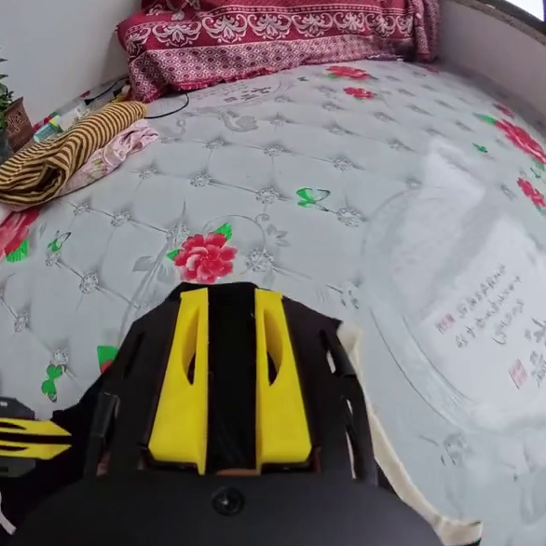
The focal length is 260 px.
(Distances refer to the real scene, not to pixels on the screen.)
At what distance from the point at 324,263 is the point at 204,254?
12.5 centimetres

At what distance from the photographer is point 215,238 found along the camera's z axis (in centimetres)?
28.8

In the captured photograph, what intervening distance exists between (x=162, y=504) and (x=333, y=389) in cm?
5.5

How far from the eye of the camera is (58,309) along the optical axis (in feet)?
0.788

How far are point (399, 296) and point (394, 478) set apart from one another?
158 millimetres

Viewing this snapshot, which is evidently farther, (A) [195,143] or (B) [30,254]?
(A) [195,143]

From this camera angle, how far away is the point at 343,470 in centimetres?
5.3

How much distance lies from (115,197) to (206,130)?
204 millimetres

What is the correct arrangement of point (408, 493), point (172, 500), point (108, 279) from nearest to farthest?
point (172, 500) < point (408, 493) < point (108, 279)

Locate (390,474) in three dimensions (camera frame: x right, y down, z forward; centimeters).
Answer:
(10.0, 14.8, 15.9)

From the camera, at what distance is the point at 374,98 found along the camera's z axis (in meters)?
0.496

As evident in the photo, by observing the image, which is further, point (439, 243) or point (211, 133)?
point (211, 133)

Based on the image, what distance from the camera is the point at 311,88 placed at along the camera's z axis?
20.61 inches

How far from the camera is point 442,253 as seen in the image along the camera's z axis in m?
0.272

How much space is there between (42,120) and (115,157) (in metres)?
0.804

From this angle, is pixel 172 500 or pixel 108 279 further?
pixel 108 279

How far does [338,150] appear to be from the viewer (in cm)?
37.6

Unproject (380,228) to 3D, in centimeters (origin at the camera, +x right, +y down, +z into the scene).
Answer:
(12.2, -5.0, 29.0)

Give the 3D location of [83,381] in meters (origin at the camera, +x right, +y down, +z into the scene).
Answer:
(-0.180, 0.104, 0.196)

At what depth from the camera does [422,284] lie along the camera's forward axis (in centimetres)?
25.1

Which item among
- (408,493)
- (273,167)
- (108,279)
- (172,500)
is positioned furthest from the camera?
(273,167)

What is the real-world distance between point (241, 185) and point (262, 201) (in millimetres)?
42

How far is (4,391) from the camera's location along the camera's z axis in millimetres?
179
